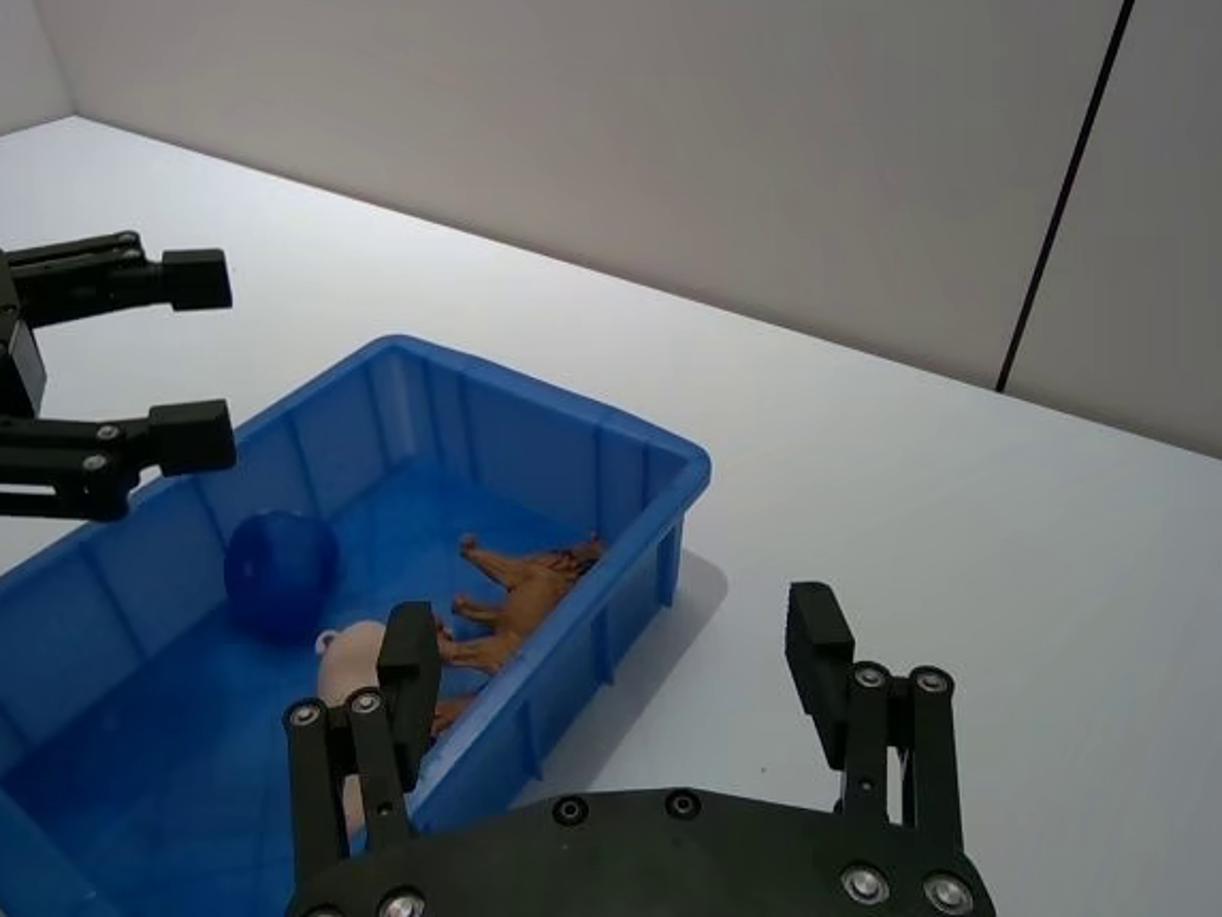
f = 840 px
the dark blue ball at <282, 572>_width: 4.4 centimeters
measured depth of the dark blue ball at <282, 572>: 33.3 centimeters
